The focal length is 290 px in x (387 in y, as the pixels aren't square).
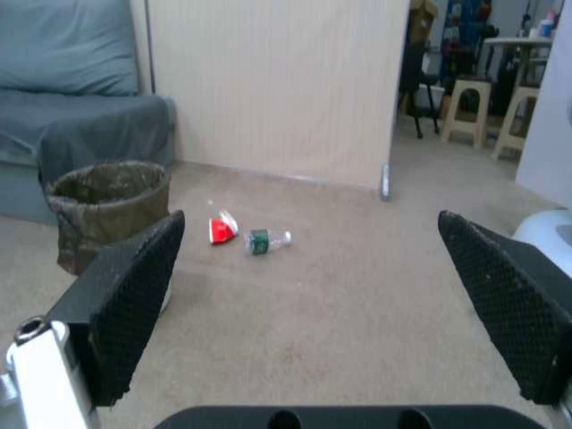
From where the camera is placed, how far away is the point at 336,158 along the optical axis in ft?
5.10

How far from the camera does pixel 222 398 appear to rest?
0.54 meters

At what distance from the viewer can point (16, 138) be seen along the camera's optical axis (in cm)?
91.7

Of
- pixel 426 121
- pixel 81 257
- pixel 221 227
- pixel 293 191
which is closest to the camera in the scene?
pixel 81 257

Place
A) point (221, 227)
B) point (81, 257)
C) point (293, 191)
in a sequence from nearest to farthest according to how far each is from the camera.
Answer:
1. point (81, 257)
2. point (221, 227)
3. point (293, 191)

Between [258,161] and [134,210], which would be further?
[258,161]

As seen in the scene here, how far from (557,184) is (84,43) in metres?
2.44

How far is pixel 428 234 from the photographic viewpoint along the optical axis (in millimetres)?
1160

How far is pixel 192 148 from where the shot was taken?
5.586 feet

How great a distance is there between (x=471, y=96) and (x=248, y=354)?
3.03 metres

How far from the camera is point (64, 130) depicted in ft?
3.13

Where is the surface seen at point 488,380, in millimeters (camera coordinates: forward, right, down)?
(605, 427, 261)

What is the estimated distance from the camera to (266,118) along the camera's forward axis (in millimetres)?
1563

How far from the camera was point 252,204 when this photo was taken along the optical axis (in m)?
1.29

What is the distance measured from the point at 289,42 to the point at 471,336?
3.948 ft

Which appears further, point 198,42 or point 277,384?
point 198,42

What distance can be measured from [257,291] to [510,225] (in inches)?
46.88

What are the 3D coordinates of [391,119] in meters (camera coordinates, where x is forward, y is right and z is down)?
(1.449, 0.528, -0.362)

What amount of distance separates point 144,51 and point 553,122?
84.58 inches

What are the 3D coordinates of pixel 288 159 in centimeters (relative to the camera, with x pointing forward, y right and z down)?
(161.2, 1.1, -23.1)

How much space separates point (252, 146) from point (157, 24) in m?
0.69

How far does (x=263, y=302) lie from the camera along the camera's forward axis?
77.3 cm
